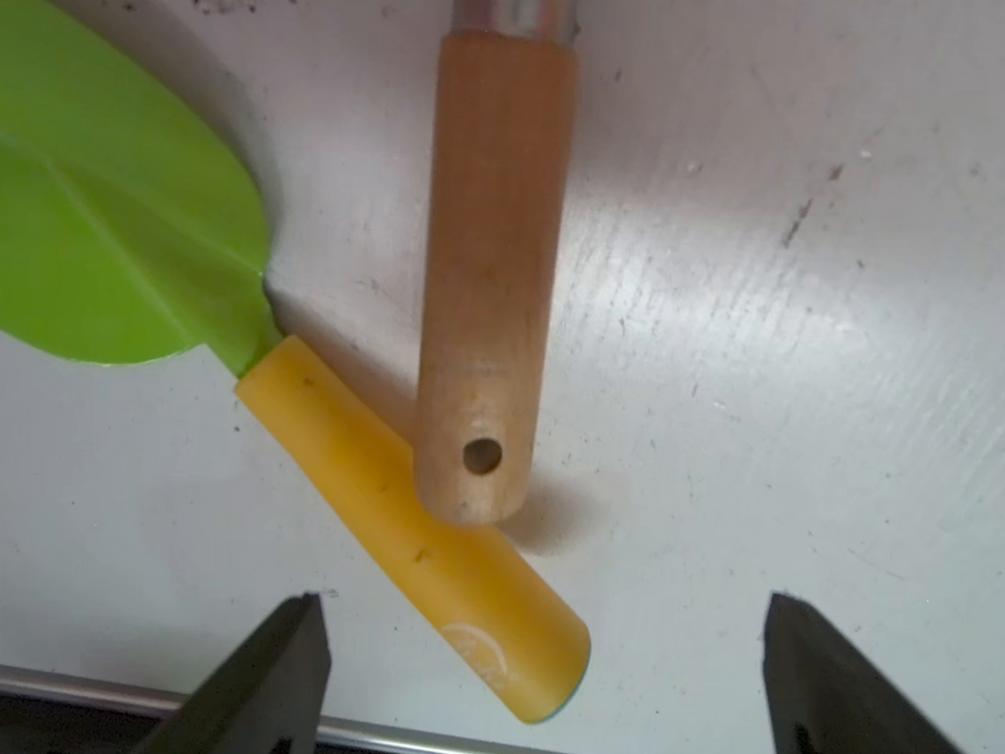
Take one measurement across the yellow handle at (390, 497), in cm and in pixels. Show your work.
Real span ≈ 9.9 cm
Edges: (263, 359), (571, 693)
Apparent span = √((571 - 263)² + (693 - 359)²) = 454 px
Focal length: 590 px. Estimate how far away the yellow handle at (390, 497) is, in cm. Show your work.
Distance from the camera = focal length · real span / apparent span = 590 · 9.9 / 454 = 12.9 cm
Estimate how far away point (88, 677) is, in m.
0.218
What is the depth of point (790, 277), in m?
0.125
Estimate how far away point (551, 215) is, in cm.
9.8
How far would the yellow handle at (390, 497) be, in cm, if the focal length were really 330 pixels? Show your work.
Distance from the camera = focal length · real span / apparent span = 330 · 9.9 / 454 = 7.2 cm
